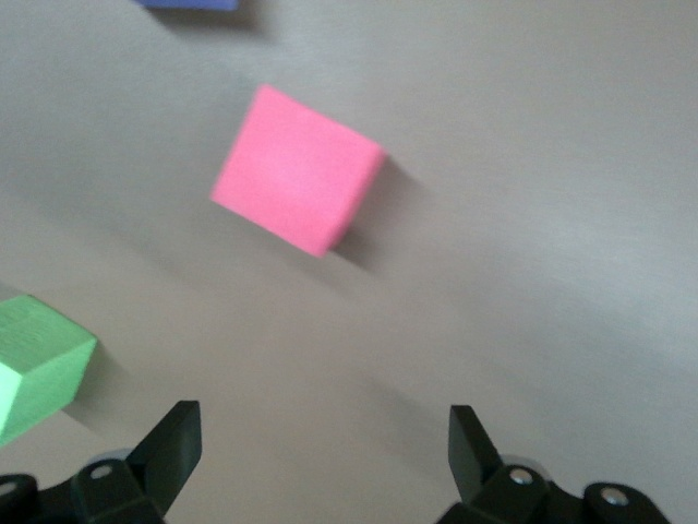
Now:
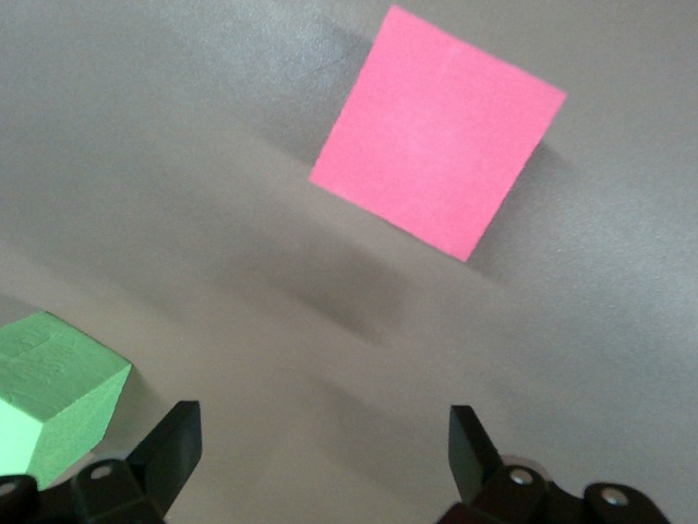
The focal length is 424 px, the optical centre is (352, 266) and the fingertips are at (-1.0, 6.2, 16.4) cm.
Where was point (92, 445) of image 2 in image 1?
[63, 404]
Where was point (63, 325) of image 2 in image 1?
[42, 306]
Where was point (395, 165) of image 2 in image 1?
[268, 189]
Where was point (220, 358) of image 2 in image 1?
[168, 334]
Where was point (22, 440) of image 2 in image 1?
[5, 388]
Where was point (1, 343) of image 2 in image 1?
out of view
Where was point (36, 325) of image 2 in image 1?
[20, 305]
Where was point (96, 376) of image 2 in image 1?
[66, 344]
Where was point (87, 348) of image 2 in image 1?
[60, 324]
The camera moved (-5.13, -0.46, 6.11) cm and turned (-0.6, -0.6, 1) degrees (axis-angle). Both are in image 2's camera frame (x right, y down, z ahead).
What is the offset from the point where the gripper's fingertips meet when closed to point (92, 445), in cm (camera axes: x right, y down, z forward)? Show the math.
Match in image 1: (63, 404)
Lens distortion: small
Corrected for the turn = (63, 404) rotated by (0.6, 0.6, -1) degrees = (73, 403)
Parallax in y = 403 - 445 = -42 px
Pixels from centre = 403 - 266 = 137 px
Depth = (focal length * move down - pixels from centre * move ahead) / parallax = (424 * (-0.46) - 137 * 6.11) / (-42) = (-195.04 - 837.07) / (-42) = -1032.11 / (-42) = 24.6 cm
Right of the camera ~ -15.3 cm
Down from the camera ~ 10.5 cm
Offset = (right, down, depth) - fingertips = (-15.3, 10.5, 24.6) - (-1.0, 6.2, 16.4) = (-14.3, 4.3, 8.2) cm
Would closing now pinch that exact spot? no
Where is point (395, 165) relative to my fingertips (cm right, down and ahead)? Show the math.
Match in image 1: (268, 189)
Lens distortion: small
Corrected for the turn = (268, 189) rotated by (0.6, 0.6, -1) degrees = (271, 186)
Parallax in x = 271 - 395 = -124 px
Pixels from centre = 271 - 352 = -81 px
Depth = (focal length * move right - pixels from centre * move ahead) / parallax = (424 * (-5.13) - (-81) * 6.11) / (-124) = (-2175.12 - (-494.91)) / (-124) = -1680.21 / (-124) = 13.6 cm
Right of the camera = (x - centre x) * depth / focal length = (395 - 352) * 13.6 / 424 = 1.4 cm
Down from the camera = (y - centre y) * depth / focal length = (165 - 266) * 13.6 / 424 = -3.2 cm
Offset = (right, down, depth) - fingertips = (1.4, -3.2, 13.6) - (-1.0, 6.2, 16.4) = (2.4, -9.4, -2.8) cm
Would closing now pinch that exact spot? no
